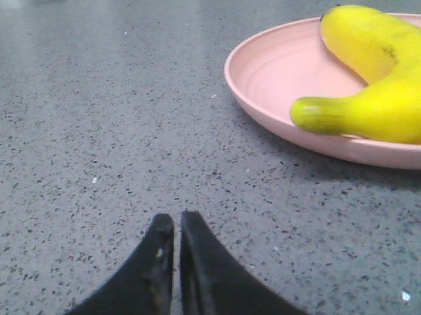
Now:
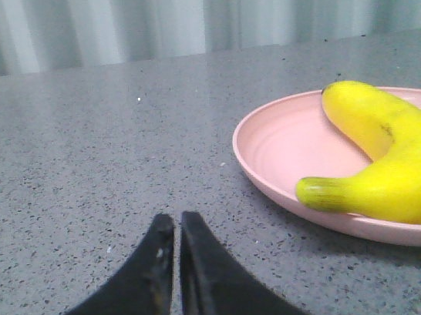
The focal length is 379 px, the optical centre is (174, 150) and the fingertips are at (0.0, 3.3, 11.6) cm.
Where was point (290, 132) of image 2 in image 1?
[285, 62]
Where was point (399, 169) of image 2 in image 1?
[400, 88]
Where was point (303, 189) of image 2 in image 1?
[298, 109]
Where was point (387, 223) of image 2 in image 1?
[385, 144]
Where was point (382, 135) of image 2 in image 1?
[383, 58]
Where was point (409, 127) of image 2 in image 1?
[413, 47]
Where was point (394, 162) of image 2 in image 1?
[396, 81]
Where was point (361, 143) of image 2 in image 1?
[359, 70]
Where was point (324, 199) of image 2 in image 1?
[320, 119]
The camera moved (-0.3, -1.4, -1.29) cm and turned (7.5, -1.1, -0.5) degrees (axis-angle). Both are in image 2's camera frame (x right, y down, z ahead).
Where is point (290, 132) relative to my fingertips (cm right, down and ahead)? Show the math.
Same point in image 1: (285, 62)
Lens distortion: small
Corrected for the turn = (285, 62) rotated by (-7.5, 1.1, 0.5) degrees = (291, 114)
Disparity in y = 114 - 132 = -18 px
Pixels from centre = 114 - 150 = -36 px
Depth = (focal length × move down - pixels from centre × move ahead) / disparity = (379 × (-1.4) - (-36) × (-1.29)) / (-18) = (-530.6 - 46.44) / (-18) = -577.04 / (-18) = 32.1 cm
Right of the camera = (x - centre x) × depth / focal length = (290 - 174) × 32.1 / 379 = 9.8 cm
Down from the camera = (y - centre y) × depth / focal length = (132 - 150) × 32.1 / 379 = -1.5 cm
From the fingertips = (right, down, depth) - fingertips = (9.8, -1.5, 32.1) - (0.0, 3.3, 11.6) = (9.8, -4.8, 20.5) cm
Between the fingers? no
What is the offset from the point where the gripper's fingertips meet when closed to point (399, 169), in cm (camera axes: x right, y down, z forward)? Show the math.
Same point in image 1: (400, 88)
Lens distortion: small
Corrected for the turn = (400, 88) rotated by (-7.5, 1.1, 0.5) degrees = (407, 140)
Disparity in y = 140 - 169 = -29 px
Pixels from centre = 140 - 150 = -10 px
Depth = (focal length × move down - pixels from centre × move ahead) / disparity = (379 × (-1.4) - (-10) × (-1.29)) / (-29) = (-530.6 - 12.9) / (-29) = -543.5 / (-29) = 18.7 cm
Right of the camera ≈ 10.9 cm
Down from the camera ≈ 0.9 cm
From the fingertips = (right, down, depth) - fingertips = (10.9, 0.9, 18.7) - (0.0, 3.3, 11.6) = (10.9, -2.4, 7.1) cm
Between the fingers? no
